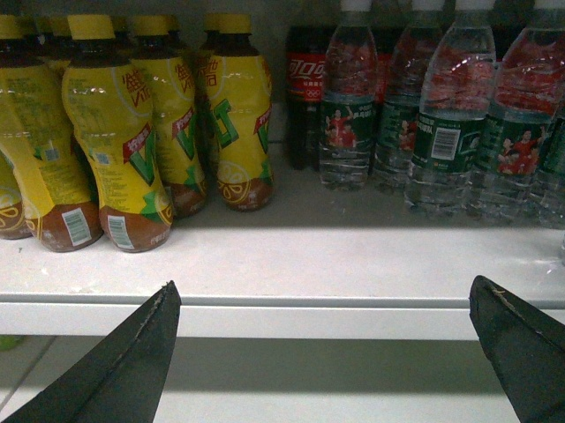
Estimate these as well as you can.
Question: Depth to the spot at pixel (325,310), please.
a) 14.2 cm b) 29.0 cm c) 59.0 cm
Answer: b)

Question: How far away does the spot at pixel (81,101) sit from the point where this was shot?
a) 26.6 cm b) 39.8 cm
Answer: a)

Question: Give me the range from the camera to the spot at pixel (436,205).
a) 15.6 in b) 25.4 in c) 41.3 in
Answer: a)

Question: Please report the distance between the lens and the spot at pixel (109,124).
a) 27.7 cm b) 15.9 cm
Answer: a)

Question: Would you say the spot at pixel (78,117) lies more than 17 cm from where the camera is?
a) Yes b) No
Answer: a)

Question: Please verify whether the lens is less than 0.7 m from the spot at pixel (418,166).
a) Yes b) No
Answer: a)

